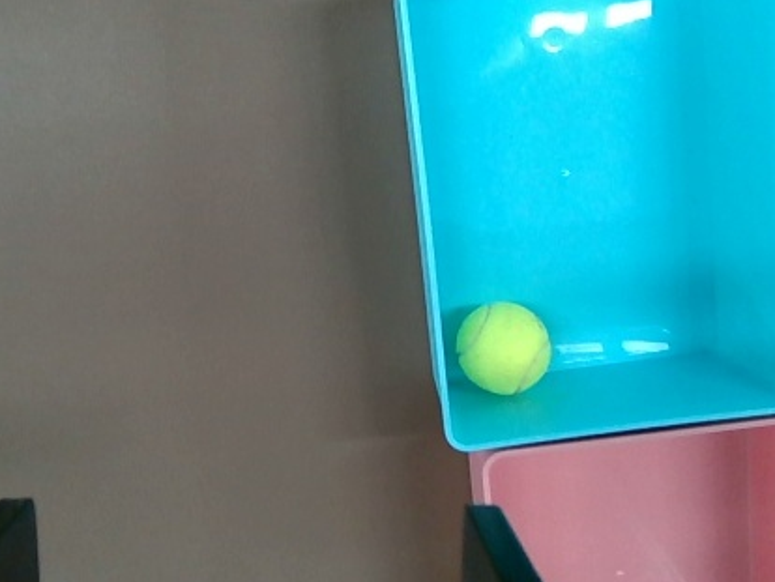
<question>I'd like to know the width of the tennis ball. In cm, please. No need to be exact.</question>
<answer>7 centimeters</answer>
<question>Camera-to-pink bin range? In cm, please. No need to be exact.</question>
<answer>57 centimeters</answer>
